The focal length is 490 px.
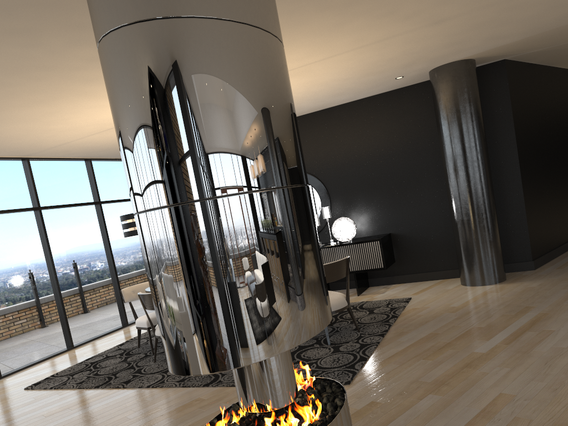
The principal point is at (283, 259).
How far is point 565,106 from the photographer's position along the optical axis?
759cm

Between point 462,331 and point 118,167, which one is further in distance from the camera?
point 118,167

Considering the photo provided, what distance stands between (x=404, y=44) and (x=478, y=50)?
1320 millimetres

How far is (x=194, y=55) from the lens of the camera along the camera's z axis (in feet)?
5.30

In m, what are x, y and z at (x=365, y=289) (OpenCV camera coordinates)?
(1.20, 0.43, 7.20)

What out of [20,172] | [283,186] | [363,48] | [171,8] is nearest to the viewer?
[171,8]

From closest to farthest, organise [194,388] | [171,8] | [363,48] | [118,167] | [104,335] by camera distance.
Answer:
[171,8] → [194,388] → [363,48] → [104,335] → [118,167]

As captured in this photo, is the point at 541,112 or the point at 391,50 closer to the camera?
the point at 391,50

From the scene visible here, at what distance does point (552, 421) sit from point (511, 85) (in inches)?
196

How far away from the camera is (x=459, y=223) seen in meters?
6.14

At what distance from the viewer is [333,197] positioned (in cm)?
743

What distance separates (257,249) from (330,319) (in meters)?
0.56

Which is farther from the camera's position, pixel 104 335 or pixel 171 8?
pixel 104 335

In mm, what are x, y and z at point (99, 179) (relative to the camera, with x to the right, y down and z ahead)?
(-2961, -1292, 7862)

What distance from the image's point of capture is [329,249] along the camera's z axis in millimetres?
6953

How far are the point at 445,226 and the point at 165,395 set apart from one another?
4.47 m

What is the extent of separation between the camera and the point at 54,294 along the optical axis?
6.87m

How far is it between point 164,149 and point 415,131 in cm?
580

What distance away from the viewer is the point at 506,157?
6.37 m

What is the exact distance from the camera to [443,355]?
398 centimetres

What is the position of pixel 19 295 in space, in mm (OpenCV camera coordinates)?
(-3461, 471, 6411)

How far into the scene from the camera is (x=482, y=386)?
3.26m

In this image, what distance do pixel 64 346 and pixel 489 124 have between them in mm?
6531
